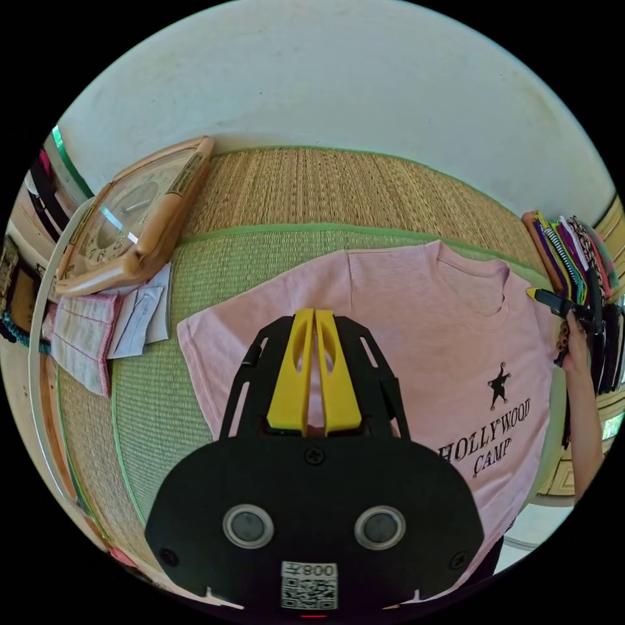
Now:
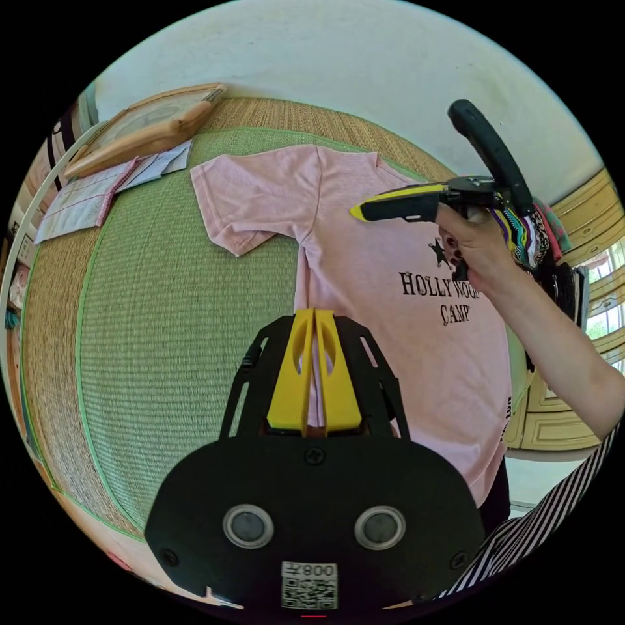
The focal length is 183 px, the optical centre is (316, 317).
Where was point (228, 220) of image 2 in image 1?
hidden
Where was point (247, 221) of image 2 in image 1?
hidden
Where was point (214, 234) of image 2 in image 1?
hidden
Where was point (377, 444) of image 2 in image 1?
on the gripper
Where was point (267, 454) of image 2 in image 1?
on the gripper
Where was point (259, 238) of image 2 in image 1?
hidden
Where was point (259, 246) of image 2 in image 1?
hidden
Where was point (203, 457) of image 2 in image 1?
on the gripper
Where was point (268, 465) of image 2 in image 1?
on the gripper
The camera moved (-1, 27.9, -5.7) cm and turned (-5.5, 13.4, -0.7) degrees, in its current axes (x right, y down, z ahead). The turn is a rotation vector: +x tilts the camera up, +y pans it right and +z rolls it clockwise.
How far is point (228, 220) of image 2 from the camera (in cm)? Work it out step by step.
In image 1: hidden, so can't triangulate
Estimated depth ≈ 22.3 cm
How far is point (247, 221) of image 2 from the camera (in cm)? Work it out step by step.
In image 1: hidden, so can't triangulate
Estimated depth ≈ 23.1 cm
